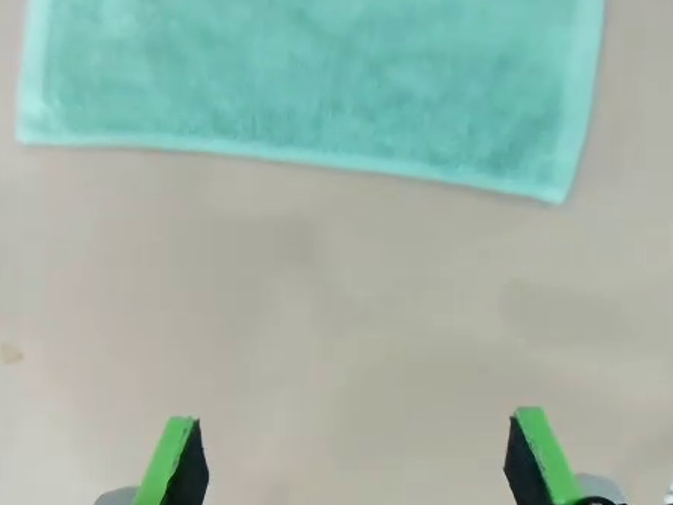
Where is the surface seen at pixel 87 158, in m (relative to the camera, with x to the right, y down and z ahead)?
(-0.151, -0.058, 0.305)

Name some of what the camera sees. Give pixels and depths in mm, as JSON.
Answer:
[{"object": "towel", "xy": [311, 35], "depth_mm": 286}]

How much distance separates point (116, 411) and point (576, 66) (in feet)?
1.189

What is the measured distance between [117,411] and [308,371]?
13.6 centimetres

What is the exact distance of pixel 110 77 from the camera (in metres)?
0.294

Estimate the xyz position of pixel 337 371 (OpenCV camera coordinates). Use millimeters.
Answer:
(0, 72, 325)

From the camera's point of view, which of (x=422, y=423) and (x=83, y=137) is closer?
(x=83, y=137)

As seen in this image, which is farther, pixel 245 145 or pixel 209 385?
pixel 209 385

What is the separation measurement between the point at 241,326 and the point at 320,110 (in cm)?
13.5

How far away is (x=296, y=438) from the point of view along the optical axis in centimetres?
33.6

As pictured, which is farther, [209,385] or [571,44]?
[209,385]

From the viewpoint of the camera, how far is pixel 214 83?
0.962ft

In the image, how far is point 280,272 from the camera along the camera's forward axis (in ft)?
1.031

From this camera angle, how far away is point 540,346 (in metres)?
0.317

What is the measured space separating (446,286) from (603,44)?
0.173m

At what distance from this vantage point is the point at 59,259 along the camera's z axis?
0.318 metres

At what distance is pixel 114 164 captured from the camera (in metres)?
0.305

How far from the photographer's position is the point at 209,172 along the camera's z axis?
304mm
